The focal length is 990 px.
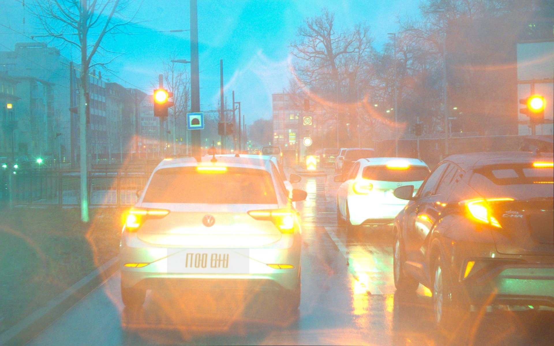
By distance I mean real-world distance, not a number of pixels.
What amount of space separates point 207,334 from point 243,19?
1075 inches

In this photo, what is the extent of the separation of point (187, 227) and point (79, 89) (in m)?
10.1

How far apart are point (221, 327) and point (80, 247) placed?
5717mm

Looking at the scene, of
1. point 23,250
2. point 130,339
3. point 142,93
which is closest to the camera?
point 130,339

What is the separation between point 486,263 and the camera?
7459 mm

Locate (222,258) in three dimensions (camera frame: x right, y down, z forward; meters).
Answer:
(-0.47, 0.79, 8.80)

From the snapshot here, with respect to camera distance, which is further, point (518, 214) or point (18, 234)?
point (18, 234)

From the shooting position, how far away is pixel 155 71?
3531 centimetres

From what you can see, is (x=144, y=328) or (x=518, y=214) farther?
(x=144, y=328)

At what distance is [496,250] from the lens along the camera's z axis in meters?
7.44

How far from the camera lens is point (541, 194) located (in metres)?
7.46

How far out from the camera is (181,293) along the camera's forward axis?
8.79m

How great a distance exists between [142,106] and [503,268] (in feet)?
94.5

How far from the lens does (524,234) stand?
740cm

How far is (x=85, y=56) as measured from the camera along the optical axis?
18.2 meters

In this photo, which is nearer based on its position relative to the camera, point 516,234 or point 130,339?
point 516,234

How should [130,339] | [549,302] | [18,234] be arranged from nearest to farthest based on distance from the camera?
[549,302], [130,339], [18,234]

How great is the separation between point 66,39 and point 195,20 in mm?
17450

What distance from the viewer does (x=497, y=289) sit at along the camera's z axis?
7.40m

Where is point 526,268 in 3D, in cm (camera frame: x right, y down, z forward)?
(188, 74, 743)

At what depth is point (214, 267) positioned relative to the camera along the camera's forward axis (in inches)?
345

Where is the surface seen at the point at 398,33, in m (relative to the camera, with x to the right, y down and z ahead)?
(2.17, -2.38, 17.37)

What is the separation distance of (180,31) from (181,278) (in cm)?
2702
